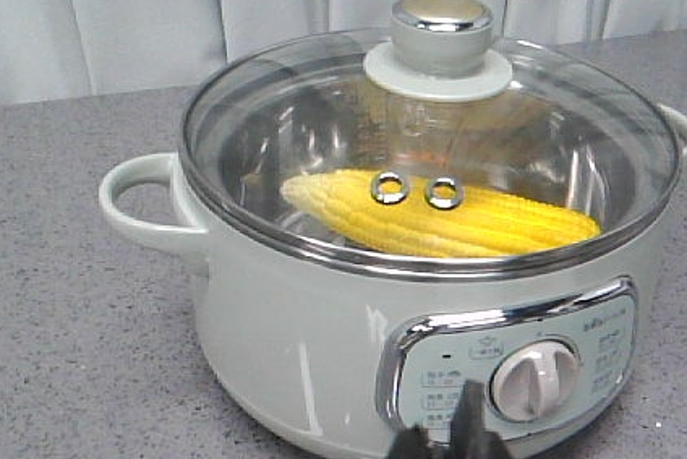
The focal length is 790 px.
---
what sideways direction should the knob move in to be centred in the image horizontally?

left

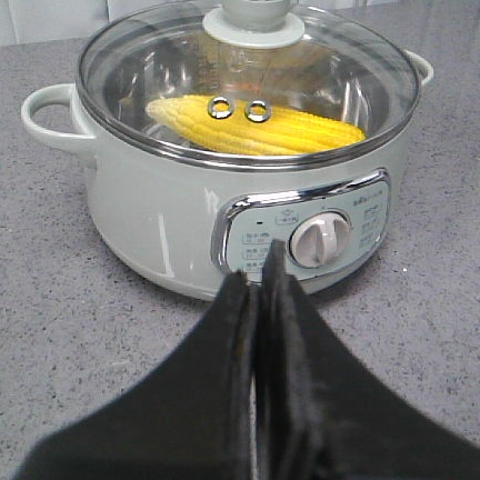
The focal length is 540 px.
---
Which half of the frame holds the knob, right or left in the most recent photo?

right

